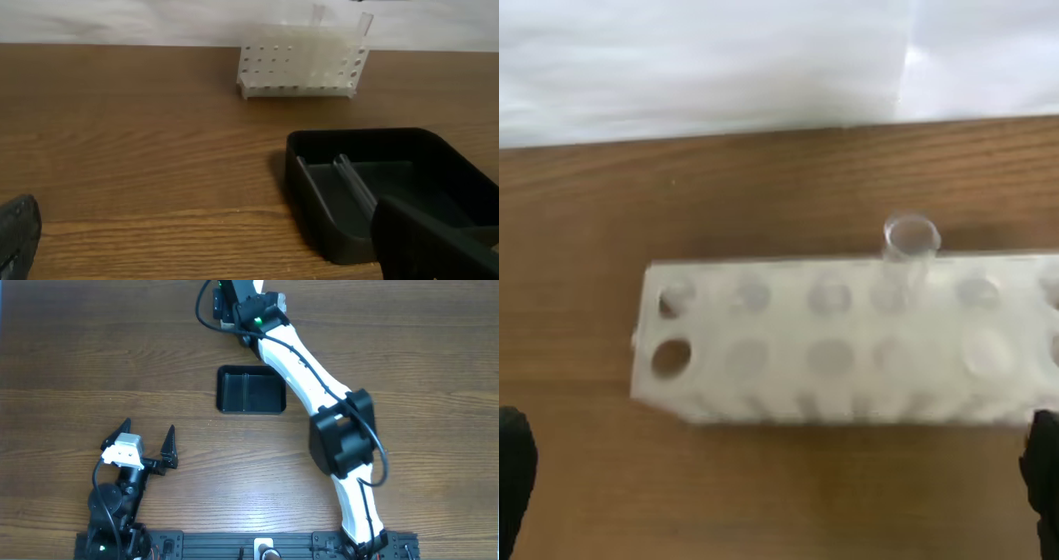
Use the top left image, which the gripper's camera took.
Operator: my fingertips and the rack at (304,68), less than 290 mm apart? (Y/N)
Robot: N
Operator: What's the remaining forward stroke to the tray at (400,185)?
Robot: 216 mm
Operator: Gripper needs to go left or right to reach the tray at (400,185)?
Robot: right
